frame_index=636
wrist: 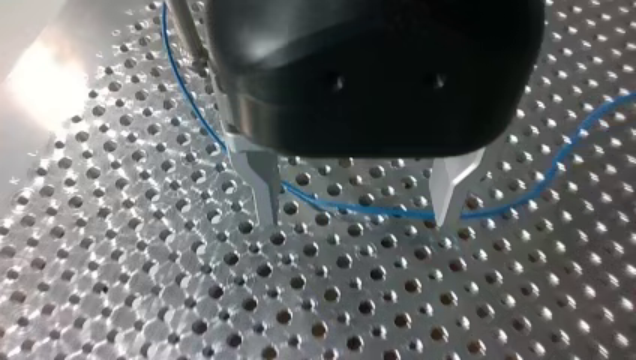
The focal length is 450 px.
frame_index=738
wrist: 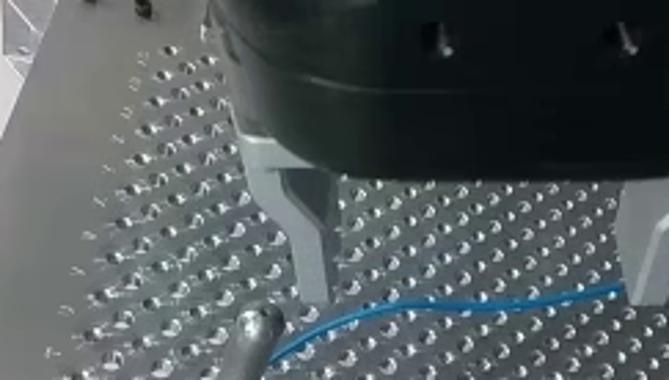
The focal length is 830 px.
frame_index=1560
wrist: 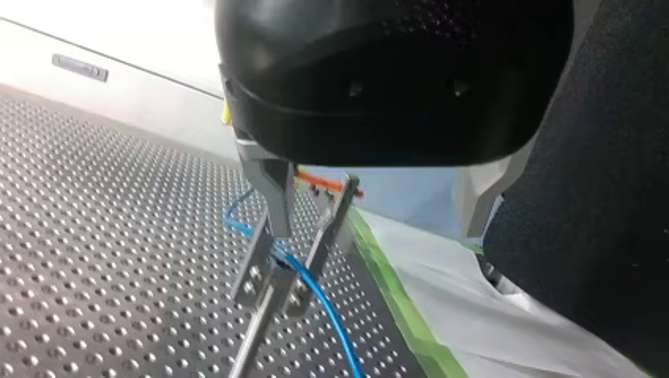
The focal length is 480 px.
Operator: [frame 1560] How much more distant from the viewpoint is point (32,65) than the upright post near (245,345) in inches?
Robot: My estimate is 34.6 inches.
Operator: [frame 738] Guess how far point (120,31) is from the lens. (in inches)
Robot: The camera is 18.8 inches from point (120,31).
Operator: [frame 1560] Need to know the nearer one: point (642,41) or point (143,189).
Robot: It looks like point (143,189) is nearer.
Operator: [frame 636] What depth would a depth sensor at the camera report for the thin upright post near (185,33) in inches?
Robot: It's 11.1 inches away.
